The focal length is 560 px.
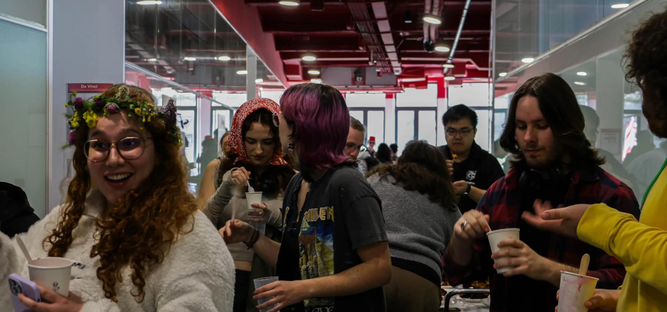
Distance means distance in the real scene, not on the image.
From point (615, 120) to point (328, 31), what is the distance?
1057 cm

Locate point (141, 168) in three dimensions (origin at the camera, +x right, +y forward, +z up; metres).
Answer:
(-0.56, 1.62, -0.04)

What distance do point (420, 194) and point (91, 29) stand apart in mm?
2882

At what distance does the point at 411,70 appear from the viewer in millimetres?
20141

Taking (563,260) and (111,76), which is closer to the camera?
(563,260)

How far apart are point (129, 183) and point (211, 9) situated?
610 centimetres

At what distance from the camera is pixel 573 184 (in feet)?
5.78

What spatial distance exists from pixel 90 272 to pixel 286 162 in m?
1.37

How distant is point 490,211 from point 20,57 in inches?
127

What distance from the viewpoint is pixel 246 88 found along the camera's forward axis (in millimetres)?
9852

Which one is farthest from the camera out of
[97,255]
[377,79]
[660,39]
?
[377,79]

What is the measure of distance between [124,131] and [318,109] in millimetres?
601

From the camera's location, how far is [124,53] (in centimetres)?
436

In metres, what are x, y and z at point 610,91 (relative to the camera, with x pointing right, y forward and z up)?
(1.49, 3.00, 0.35)

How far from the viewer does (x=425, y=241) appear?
283 centimetres

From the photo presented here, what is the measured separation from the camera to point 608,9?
2965mm

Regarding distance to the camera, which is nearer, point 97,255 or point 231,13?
point 97,255

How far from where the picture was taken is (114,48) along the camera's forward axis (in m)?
4.34

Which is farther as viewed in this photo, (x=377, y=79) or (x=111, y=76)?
(x=377, y=79)

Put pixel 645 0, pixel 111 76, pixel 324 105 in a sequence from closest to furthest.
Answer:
pixel 324 105 → pixel 645 0 → pixel 111 76

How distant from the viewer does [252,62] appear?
10.9 m

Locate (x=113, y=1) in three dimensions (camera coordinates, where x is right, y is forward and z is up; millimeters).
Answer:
(-1698, 4297, 1189)

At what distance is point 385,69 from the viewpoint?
17.7 meters
